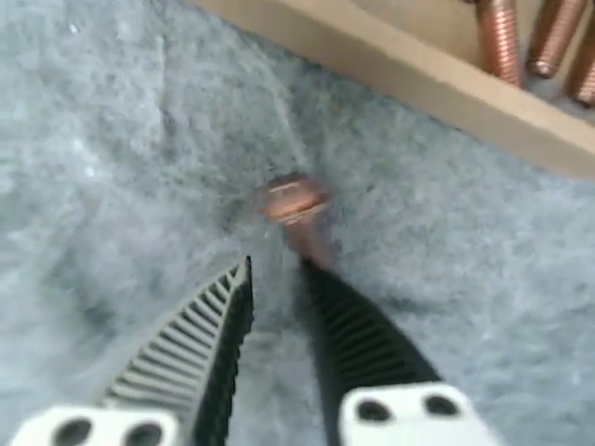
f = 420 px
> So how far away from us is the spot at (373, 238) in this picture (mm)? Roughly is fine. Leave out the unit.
144
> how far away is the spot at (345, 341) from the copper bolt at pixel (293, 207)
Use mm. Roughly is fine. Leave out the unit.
45
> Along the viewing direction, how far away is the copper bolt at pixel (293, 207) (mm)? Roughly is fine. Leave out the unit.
124
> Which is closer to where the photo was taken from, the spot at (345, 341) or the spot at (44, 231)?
spot at (345, 341)
